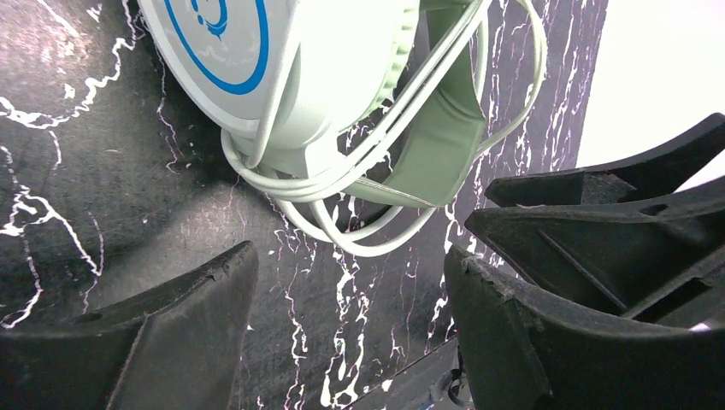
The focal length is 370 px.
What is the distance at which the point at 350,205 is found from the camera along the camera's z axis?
242 millimetres

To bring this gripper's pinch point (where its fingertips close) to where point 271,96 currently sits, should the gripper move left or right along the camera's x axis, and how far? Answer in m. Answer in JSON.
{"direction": "left", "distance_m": 0.021}

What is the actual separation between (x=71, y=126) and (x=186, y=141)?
4.1cm

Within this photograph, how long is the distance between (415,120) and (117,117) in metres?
0.182

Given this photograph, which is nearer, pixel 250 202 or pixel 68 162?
pixel 68 162

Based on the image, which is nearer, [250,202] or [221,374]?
[221,374]

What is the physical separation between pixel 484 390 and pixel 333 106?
9.4 centimetres

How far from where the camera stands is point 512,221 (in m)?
0.185

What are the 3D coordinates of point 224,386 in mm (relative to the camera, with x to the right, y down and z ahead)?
(-41, 55, 113)

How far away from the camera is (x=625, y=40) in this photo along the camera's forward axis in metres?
0.581

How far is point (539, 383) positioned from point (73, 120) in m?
0.164

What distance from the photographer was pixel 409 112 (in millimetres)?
150

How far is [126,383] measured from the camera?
0.065m

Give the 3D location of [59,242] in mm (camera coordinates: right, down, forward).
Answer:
(-110, 12, 135)

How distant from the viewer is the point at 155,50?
145mm

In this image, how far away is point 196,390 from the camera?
0.094 meters

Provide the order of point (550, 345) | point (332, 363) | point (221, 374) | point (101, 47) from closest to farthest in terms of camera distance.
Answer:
1. point (550, 345)
2. point (221, 374)
3. point (101, 47)
4. point (332, 363)

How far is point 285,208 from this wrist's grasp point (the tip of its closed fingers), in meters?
0.050

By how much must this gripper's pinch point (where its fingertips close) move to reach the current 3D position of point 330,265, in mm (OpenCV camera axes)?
(-14, 19, 91)

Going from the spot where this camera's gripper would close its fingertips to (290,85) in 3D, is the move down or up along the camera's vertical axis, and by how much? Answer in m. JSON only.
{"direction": "up", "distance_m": 0.051}

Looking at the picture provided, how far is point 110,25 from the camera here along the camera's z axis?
13.3 centimetres

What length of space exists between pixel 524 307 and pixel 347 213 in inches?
6.50

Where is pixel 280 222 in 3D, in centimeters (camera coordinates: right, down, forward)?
(-4.1, 0.8, 20.5)

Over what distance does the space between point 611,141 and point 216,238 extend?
0.666 metres

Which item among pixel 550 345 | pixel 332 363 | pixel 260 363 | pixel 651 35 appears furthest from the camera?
pixel 651 35

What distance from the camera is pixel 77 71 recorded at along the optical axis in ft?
0.422

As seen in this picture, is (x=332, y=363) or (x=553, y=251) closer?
(x=553, y=251)
